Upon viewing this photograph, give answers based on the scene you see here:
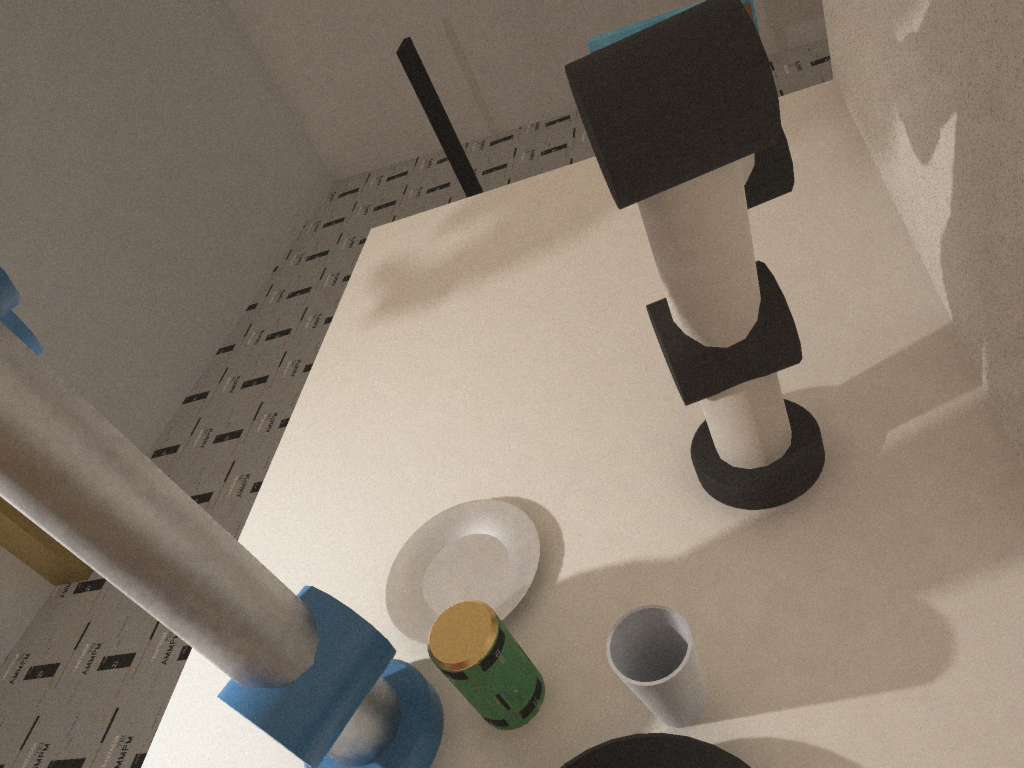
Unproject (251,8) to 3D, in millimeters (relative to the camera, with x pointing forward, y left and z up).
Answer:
(3928, 1292, 1862)

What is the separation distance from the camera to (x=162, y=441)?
3.179 m

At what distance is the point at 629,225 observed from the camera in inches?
49.97

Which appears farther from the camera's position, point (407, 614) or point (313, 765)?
point (407, 614)

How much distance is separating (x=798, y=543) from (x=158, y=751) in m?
0.715

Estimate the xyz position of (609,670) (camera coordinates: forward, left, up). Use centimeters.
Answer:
(73.0, -9.0, -26.4)

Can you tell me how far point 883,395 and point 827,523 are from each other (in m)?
0.172

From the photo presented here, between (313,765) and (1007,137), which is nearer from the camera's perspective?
(1007,137)

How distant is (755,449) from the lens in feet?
2.523

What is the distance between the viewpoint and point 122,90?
3280 mm

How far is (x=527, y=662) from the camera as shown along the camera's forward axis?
71.3 centimetres

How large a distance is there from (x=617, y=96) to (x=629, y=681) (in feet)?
1.393

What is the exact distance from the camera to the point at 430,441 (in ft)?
3.516

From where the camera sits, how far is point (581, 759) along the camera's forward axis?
0.636m

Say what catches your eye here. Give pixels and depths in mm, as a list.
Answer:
- plate (462, 564): 887 mm
- cup (654, 657): 684 mm

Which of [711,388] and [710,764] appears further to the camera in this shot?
[711,388]

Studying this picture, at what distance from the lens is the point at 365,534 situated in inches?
38.96

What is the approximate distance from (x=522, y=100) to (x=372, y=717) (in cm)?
369.2
